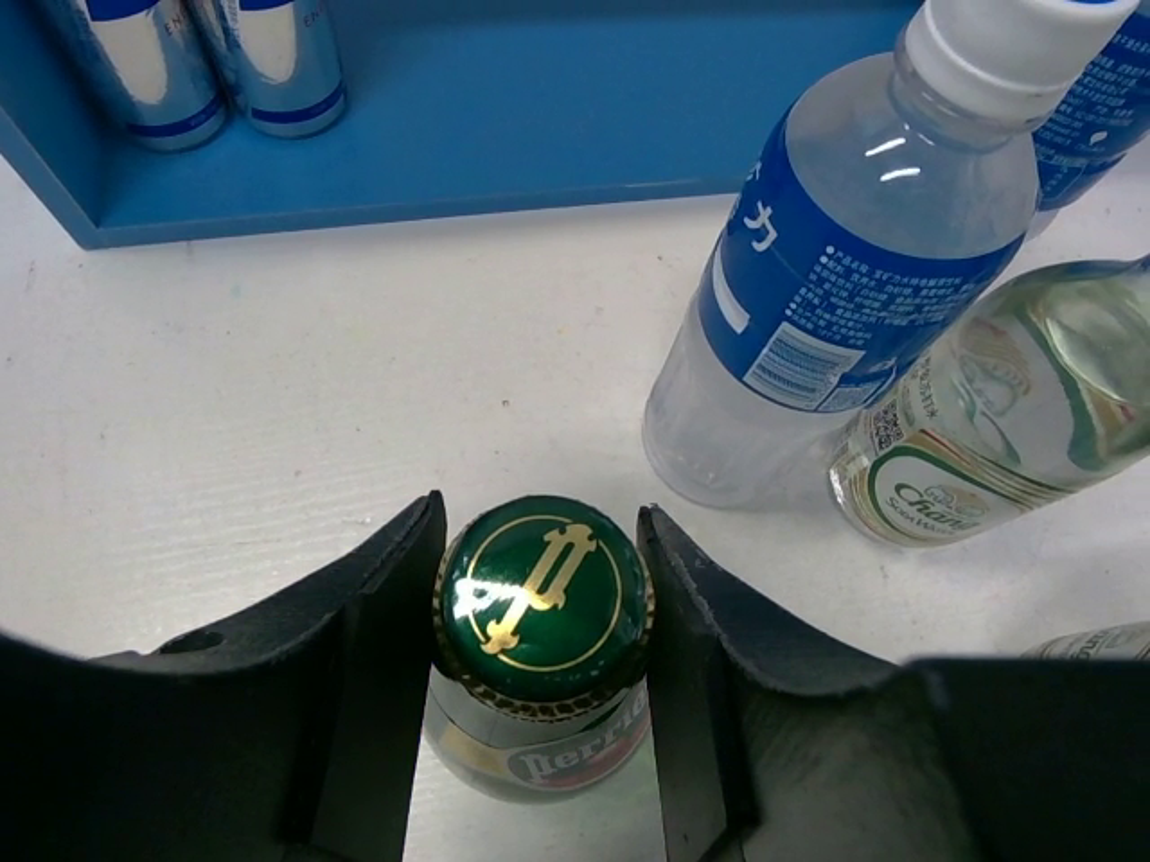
The cap at (545, 600) width?
Answer:
3.6 centimetres
nearer the camera? the cap at (545, 600) or the bottle at (884, 205)
Answer:
The cap
